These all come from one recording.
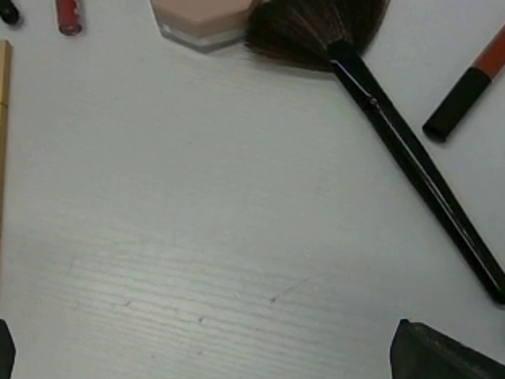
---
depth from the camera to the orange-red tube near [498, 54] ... 13 in
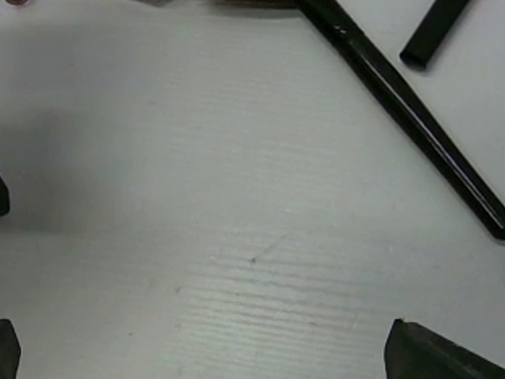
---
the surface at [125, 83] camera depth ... 12 in
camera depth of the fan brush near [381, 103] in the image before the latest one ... 12 in
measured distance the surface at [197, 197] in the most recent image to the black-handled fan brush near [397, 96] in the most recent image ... 4 in
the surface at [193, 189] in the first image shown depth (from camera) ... 13 in
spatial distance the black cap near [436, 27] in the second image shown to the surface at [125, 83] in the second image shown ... 6 in
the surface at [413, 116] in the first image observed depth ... 13 in
